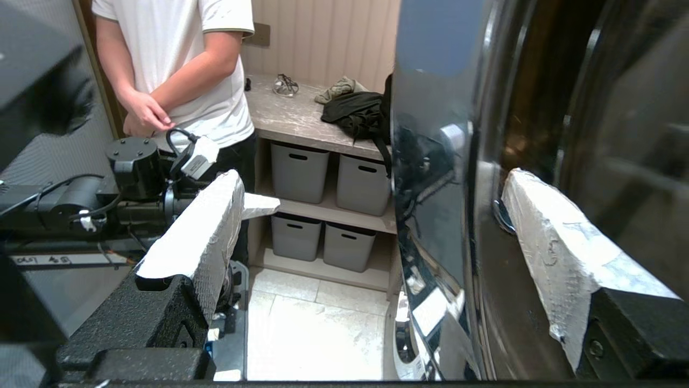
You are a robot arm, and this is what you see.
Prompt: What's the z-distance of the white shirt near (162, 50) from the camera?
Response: 36.8in

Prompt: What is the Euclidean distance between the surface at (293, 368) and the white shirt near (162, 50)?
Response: 50.9in

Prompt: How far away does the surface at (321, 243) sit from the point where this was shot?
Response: 73.7in

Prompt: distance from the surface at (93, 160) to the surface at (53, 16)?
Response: 16.9in

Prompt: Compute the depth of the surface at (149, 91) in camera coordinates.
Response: 38.2in

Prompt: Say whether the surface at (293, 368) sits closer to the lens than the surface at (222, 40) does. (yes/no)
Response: No

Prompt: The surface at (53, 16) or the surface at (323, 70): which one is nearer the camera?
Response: The surface at (53, 16)

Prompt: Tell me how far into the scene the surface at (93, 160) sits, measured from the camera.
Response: 45.7in

